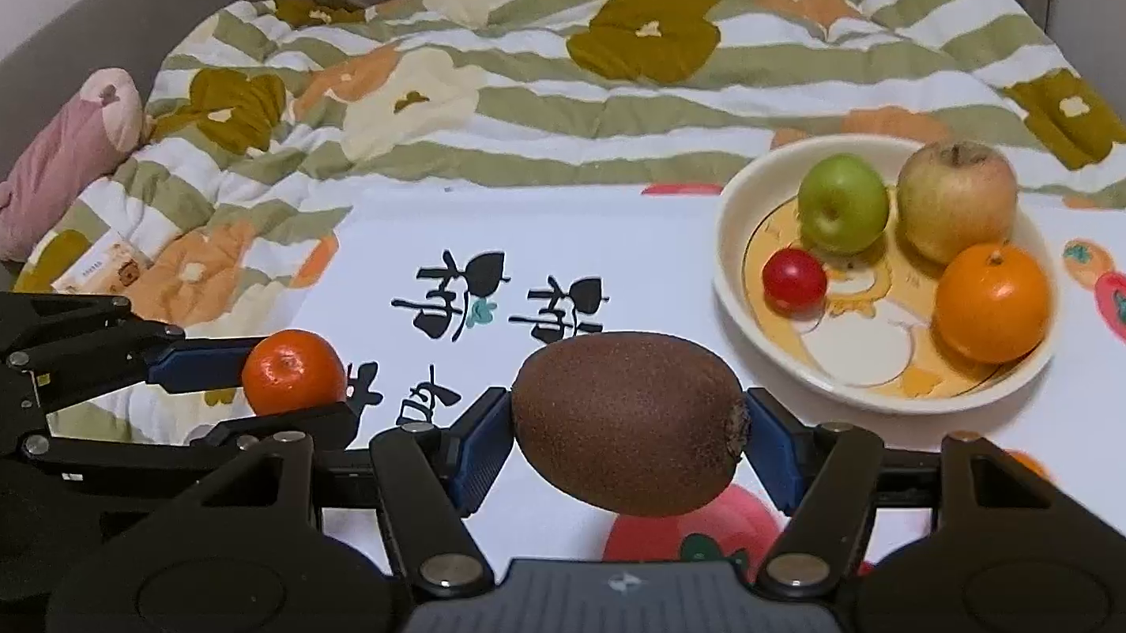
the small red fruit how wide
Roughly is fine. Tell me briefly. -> The small red fruit: about 32 mm.
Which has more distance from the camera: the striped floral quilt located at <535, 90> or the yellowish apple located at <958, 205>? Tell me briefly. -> Probably the striped floral quilt.
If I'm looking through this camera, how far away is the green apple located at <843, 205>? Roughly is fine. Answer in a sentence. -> I'd say 290 mm.
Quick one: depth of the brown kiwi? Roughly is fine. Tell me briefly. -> Close to 119 mm.
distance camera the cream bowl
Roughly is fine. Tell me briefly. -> 282 mm, roughly.
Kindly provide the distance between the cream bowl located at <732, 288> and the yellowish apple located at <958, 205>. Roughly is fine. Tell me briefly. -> approx 125 mm
